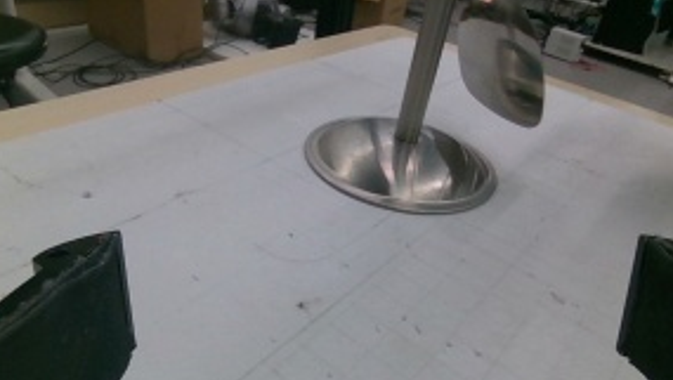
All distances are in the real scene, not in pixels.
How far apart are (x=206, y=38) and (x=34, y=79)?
0.886 meters

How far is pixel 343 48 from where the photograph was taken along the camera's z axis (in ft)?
2.119

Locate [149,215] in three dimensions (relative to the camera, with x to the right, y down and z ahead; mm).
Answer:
(-112, 16, 303)

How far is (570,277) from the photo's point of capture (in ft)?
1.015

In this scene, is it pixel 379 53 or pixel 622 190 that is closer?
pixel 622 190

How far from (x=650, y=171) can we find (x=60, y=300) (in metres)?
0.506

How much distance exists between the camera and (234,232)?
30.0 centimetres

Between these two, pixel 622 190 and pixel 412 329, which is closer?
pixel 412 329

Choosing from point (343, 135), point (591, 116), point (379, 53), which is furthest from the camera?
point (379, 53)

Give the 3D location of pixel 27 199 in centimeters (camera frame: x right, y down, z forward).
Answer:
(-18.4, 0.6, 29.9)

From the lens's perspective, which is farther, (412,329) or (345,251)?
(345,251)

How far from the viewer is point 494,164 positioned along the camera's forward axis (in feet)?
1.395

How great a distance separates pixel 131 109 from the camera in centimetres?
41.9

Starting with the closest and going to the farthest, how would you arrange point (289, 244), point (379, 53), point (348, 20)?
point (289, 244), point (379, 53), point (348, 20)

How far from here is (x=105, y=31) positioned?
2279 mm

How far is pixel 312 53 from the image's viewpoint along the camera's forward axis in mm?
608

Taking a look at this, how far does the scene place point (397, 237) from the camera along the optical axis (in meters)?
0.320

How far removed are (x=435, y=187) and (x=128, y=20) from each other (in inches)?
83.49

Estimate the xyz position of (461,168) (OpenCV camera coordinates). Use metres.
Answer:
(0.095, -0.016, 0.397)

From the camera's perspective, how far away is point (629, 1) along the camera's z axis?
129.81 inches

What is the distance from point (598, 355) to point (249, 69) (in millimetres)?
411

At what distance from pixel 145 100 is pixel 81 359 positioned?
0.403m

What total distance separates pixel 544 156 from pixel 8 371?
456mm
